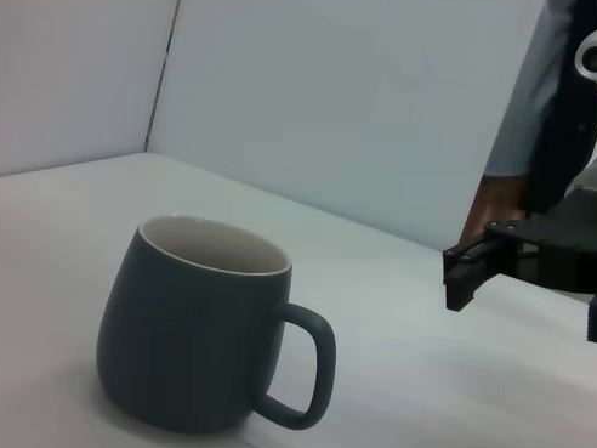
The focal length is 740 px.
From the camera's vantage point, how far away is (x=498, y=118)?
2.584 ft

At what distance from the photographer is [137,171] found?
815mm

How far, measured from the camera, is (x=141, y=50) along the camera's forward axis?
781 millimetres

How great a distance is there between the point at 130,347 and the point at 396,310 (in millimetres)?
300

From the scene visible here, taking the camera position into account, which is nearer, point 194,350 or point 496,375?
point 194,350

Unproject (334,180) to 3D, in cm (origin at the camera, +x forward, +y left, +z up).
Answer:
(85.3, -4.1, 5.1)

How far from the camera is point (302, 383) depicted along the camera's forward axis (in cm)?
44.4

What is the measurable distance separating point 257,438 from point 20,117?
1.311 ft

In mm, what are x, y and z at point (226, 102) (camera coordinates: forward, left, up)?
(874, 86, 145)

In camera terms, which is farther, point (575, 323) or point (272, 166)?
point (272, 166)

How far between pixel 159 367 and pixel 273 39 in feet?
1.862

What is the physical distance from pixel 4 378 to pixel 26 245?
0.605ft

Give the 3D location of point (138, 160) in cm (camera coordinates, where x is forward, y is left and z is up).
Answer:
(86.4, 18.8, 7.4)

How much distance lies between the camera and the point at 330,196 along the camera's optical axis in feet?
2.815

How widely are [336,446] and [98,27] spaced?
0.485 m

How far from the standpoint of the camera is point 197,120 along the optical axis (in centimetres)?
89.1

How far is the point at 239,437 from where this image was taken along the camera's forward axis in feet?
1.221

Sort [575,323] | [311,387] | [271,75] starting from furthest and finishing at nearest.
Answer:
[271,75]
[575,323]
[311,387]

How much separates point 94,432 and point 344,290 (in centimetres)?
30.5

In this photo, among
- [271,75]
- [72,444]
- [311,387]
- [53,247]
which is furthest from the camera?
[271,75]

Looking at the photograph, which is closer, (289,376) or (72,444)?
(72,444)

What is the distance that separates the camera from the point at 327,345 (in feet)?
1.165

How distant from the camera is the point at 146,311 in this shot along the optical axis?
34.5cm
